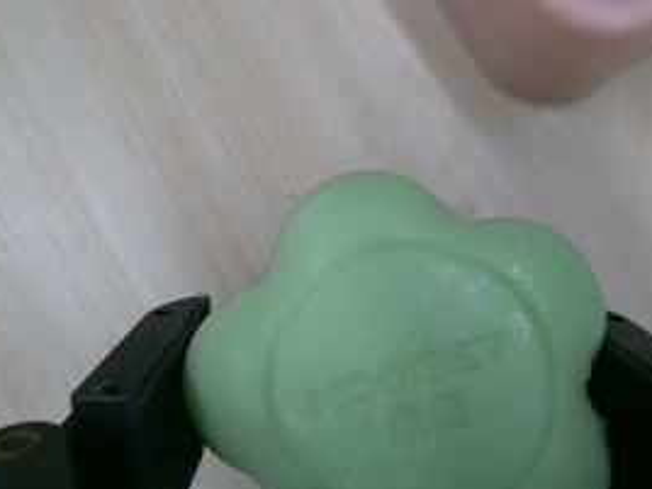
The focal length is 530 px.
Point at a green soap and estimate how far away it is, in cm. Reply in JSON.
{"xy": [388, 373], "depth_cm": 6.8}
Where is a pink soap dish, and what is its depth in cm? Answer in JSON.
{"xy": [548, 45], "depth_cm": 11.3}
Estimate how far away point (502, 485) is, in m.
0.069
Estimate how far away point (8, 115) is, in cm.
13.2
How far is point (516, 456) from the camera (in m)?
0.069
